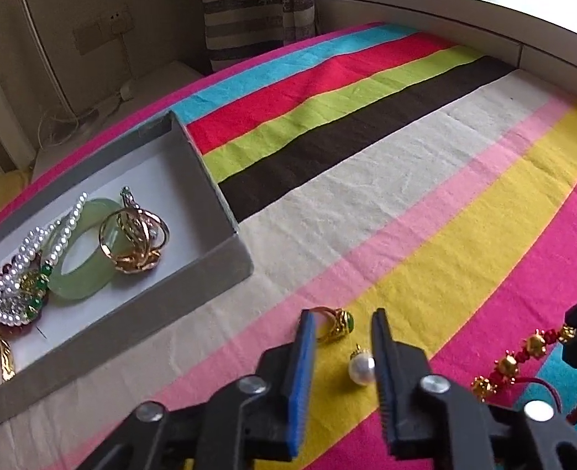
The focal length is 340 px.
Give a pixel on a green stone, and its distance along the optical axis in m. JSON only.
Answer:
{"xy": [337, 324], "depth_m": 0.149}

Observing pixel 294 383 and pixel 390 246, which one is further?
pixel 390 246

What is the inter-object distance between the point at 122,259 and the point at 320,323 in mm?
118

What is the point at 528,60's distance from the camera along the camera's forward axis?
278 mm

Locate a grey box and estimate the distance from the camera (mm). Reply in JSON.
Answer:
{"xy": [213, 261], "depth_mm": 156}

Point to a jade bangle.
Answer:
(83, 255)

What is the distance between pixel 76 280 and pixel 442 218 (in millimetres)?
222

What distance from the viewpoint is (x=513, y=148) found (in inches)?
8.08

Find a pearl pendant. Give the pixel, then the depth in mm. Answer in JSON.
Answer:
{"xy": [363, 366], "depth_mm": 126}

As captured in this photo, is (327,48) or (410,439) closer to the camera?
(410,439)

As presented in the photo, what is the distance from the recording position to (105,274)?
188mm

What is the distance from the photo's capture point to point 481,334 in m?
0.13

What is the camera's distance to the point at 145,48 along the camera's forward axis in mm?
854

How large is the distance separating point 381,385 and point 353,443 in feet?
0.19

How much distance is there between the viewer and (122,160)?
26.4cm

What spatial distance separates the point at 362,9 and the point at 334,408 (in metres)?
0.56

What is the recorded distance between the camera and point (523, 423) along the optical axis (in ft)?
0.17

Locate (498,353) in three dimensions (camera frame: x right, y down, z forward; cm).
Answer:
(9.1, 5.3, 12.4)

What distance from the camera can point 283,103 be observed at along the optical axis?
29.6cm

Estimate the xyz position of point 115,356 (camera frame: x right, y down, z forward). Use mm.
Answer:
(-97, 64, 161)

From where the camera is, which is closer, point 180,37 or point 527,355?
point 527,355
